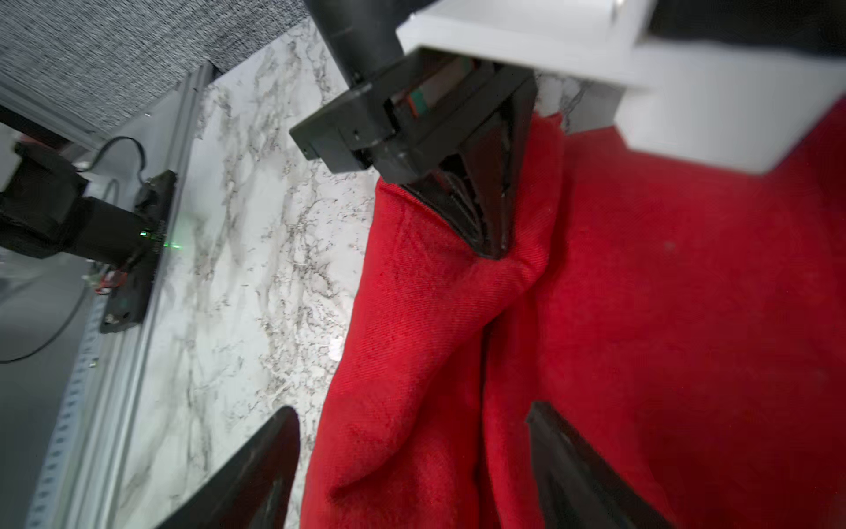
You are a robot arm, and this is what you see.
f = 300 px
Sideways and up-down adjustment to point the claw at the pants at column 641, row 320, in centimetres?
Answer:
right: 10.4 centimetres and up: 0.3 centimetres
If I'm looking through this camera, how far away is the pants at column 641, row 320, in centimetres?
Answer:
approx. 13.6 centimetres
